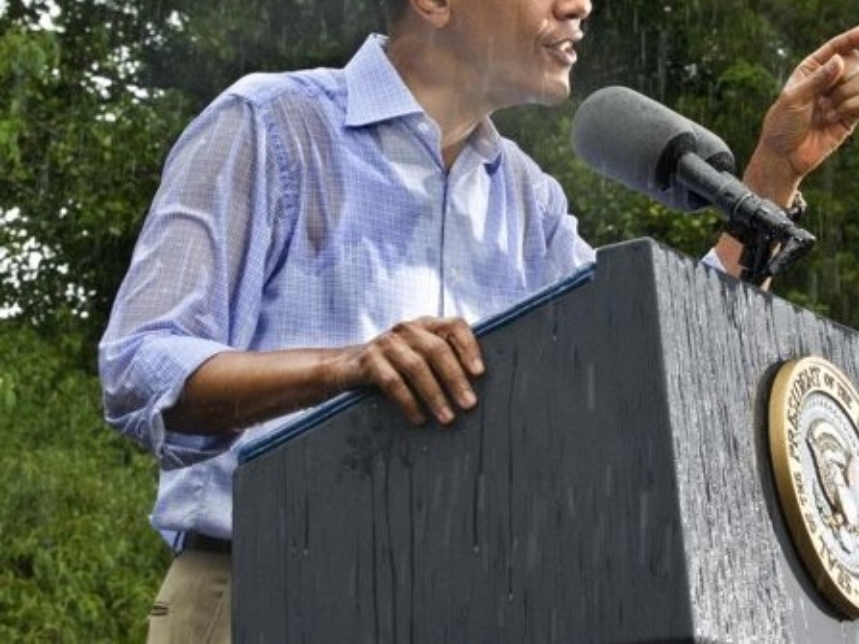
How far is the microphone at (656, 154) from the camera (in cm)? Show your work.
Edges: (572, 122), (812, 236)
True size across the view ≈ 25.1 cm
Size in pixels = √((812 − 572)² + (236 − 122)²) = 266 px
Focal length ≈ 4820 px
Depth = focal length × true size / size in pixels = 4820 × 25.1 / 266 = 454.8 cm
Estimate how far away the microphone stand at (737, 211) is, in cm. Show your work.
Edges: (685, 153), (777, 274)
True size across the view ≈ 14.0 cm
Size in pixels = √((777 − 685)² + (274 − 153)²) = 152 px
Depth = focal length × true size / size in pixels = 4820 × 14.0 / 152 = 443.9 cm
